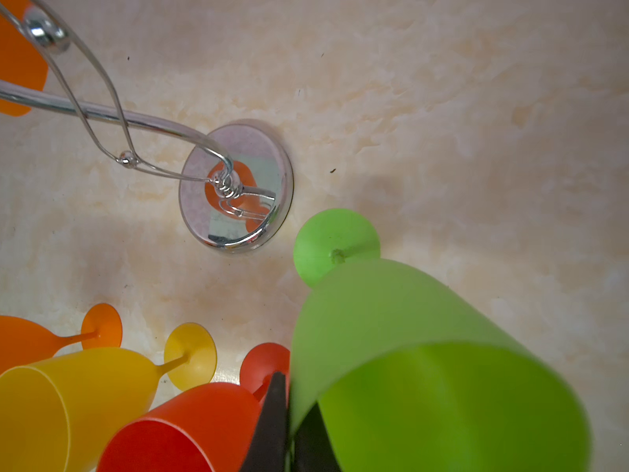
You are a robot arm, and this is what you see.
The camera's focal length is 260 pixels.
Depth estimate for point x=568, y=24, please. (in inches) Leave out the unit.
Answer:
10.7
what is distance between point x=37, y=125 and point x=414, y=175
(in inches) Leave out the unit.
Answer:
24.0
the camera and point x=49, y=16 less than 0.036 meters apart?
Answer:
No.
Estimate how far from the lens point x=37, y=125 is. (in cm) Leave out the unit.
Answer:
41.1
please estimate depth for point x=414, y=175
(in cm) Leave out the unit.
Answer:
28.1
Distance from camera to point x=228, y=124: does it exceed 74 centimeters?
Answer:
No.
